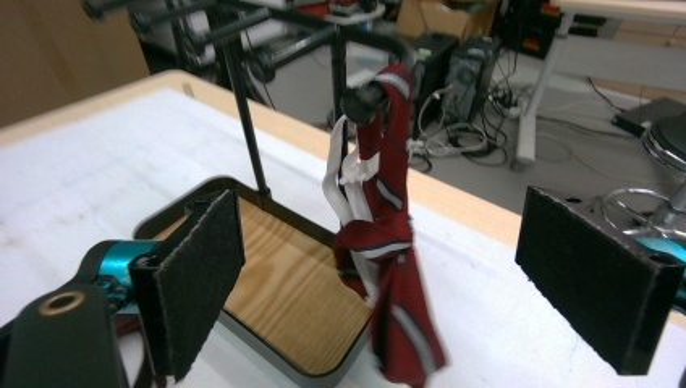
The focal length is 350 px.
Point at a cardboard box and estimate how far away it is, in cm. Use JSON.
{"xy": [460, 20], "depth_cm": 207.0}
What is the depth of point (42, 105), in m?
1.51
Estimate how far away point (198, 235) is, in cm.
7.5
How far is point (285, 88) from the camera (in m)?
2.02
